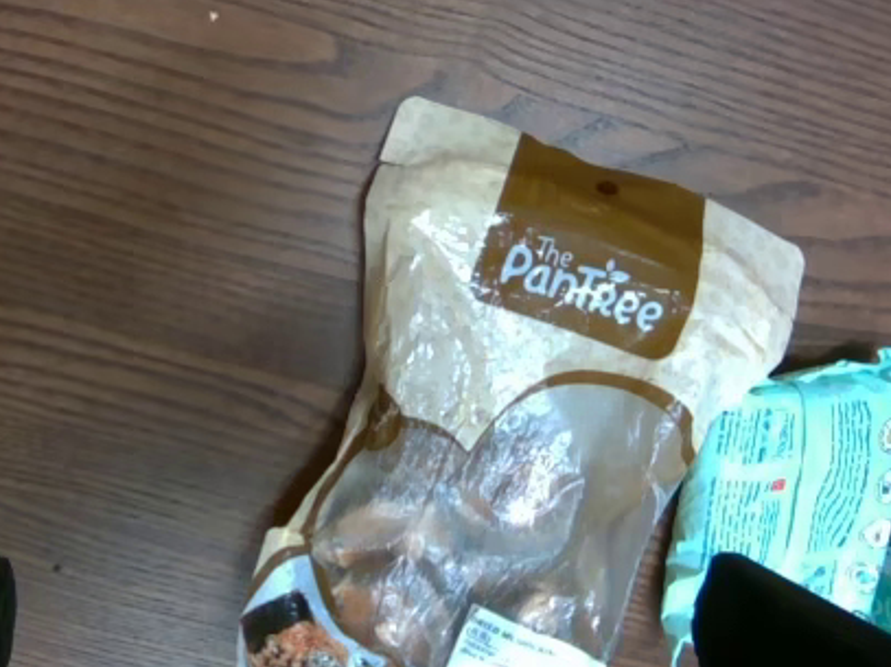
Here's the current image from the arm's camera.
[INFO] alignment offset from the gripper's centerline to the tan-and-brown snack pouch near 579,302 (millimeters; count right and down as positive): [+77, +21]
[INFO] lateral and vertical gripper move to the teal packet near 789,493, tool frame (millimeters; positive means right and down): [+160, +91]
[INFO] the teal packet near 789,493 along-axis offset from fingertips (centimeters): 13.3
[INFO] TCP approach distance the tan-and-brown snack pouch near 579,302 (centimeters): 14.2
